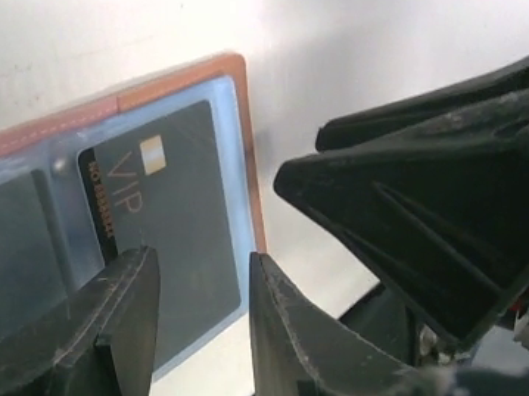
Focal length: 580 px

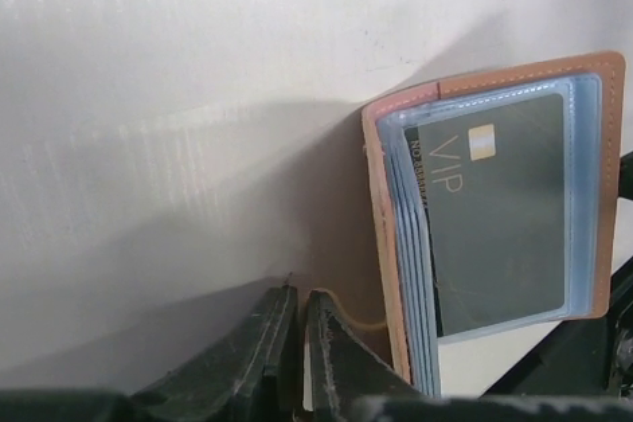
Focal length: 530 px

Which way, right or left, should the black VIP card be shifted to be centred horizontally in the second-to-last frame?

right

